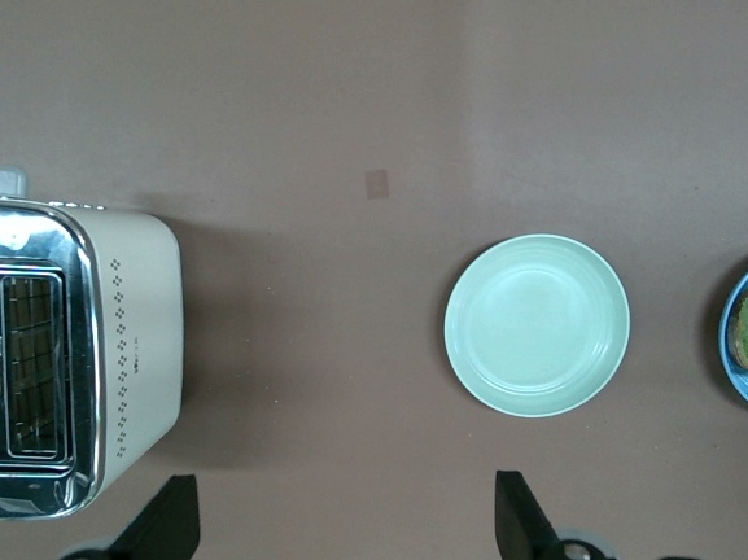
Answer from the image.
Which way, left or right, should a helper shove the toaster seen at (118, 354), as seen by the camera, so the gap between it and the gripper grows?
left
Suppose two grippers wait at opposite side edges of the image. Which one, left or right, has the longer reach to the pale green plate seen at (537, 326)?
left
